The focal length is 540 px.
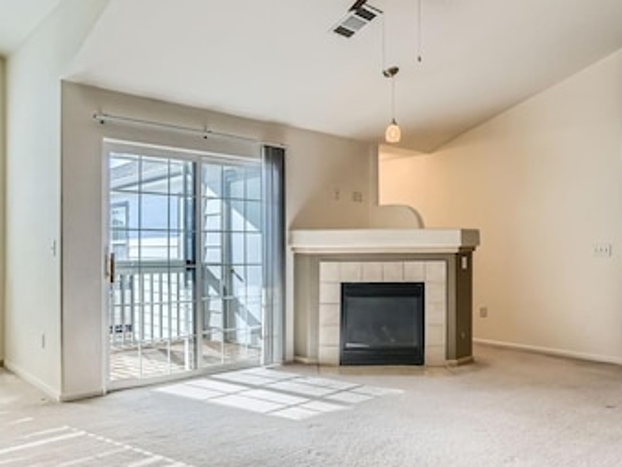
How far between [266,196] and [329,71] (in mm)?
1409

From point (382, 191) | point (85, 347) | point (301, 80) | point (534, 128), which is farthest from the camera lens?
point (382, 191)

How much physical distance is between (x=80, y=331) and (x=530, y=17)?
4.55m

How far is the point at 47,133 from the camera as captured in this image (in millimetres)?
4351

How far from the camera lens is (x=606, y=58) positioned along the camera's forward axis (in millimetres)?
5928

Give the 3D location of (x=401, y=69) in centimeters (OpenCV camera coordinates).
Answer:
(82, -153, 516)

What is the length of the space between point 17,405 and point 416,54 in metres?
4.42

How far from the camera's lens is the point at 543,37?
5.20 meters

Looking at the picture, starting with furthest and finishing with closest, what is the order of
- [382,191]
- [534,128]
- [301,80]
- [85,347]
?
[382,191]
[534,128]
[301,80]
[85,347]

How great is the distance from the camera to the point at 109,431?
11.1ft

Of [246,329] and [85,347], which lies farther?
[246,329]

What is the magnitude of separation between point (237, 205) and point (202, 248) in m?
0.65

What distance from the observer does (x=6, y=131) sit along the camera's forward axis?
5.28m

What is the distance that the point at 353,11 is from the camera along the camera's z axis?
3.92m

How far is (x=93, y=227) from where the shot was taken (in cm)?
425

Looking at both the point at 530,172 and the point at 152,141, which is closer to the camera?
the point at 152,141

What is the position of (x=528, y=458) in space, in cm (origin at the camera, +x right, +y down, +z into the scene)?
(121, 126, 311)

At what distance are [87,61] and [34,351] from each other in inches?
99.9

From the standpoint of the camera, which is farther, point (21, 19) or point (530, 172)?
point (530, 172)

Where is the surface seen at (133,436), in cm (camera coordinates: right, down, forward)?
(-113, 129, 330)

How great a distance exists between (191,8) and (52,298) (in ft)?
8.14

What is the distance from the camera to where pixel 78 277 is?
415cm

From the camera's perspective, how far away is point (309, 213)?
5.99 meters
